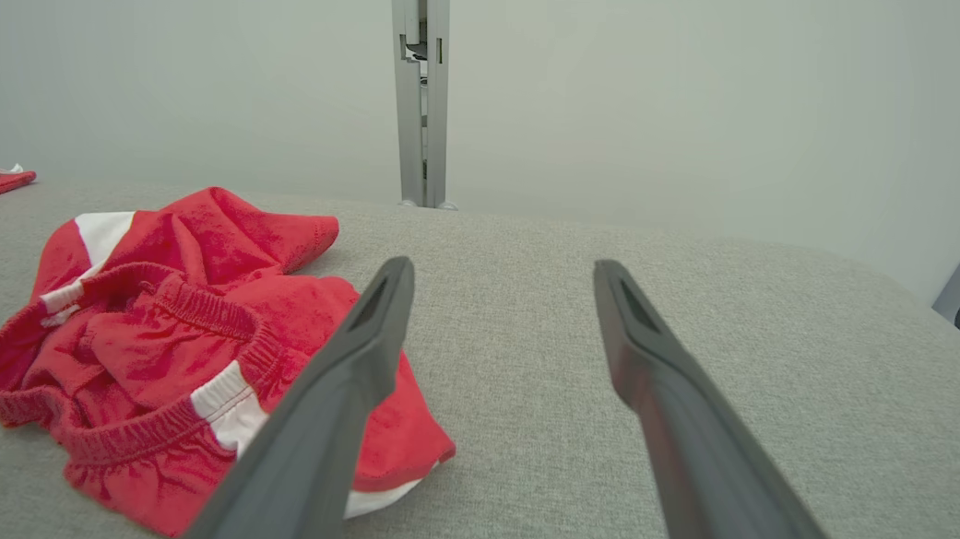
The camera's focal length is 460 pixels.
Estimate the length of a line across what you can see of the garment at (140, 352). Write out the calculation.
True size ≈ 17.7 cm
Edges: (67, 451), (250, 206)
Size in the image = √((250 − 67)² + (451 − 206)²) = 306 px
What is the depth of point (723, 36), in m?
0.64
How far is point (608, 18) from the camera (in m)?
0.64
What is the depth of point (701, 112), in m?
0.69
